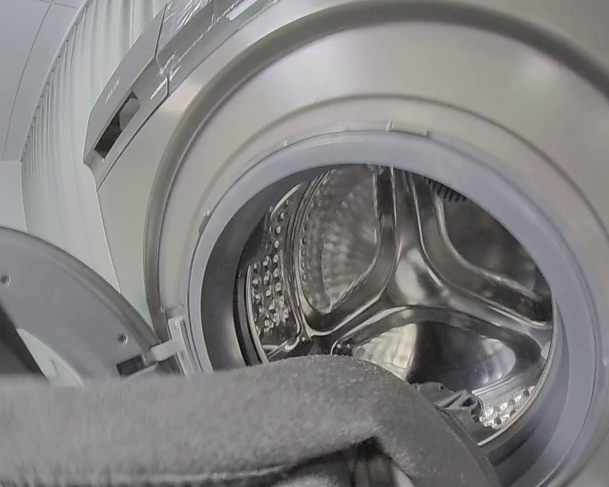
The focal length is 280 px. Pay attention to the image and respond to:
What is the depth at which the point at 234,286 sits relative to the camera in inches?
11.23

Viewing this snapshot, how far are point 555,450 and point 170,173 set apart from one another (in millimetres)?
352

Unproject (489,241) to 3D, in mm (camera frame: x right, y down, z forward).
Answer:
(268, -9, 359)

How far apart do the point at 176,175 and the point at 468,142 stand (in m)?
0.23

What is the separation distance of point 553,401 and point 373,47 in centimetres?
24.6

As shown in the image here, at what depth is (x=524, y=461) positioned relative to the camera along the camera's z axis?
12.1 cm

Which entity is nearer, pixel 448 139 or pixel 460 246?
pixel 448 139

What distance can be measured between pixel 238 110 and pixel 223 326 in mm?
196

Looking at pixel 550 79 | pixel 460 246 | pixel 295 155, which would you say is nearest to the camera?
pixel 550 79

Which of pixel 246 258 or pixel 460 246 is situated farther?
pixel 460 246

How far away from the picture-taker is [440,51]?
4.65 inches

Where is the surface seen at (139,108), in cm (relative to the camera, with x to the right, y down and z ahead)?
(-16.2, -13.3, 24.5)

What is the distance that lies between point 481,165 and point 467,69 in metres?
0.05

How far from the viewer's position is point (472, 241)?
37.0 cm

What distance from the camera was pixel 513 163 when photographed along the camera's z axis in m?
0.11

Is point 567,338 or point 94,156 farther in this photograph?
point 94,156

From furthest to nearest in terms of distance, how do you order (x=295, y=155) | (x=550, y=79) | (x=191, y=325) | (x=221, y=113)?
(x=191, y=325), (x=221, y=113), (x=295, y=155), (x=550, y=79)

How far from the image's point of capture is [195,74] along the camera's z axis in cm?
19.7

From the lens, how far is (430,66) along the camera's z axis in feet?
0.40

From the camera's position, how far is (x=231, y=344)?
0.918 ft

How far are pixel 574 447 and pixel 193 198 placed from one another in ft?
1.06

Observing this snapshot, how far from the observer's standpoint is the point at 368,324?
468mm

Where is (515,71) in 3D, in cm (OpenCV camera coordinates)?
(9.6, -8.5, 10.0)
